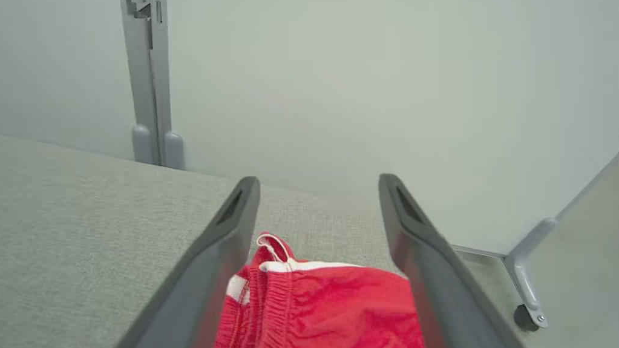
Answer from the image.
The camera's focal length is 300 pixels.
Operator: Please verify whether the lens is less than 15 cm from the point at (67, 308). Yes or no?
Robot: no
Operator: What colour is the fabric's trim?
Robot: white
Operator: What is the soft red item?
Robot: a piece of clothing or cloth
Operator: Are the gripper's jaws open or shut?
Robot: open
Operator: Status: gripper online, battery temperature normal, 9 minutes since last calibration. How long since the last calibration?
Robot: 9 minutes
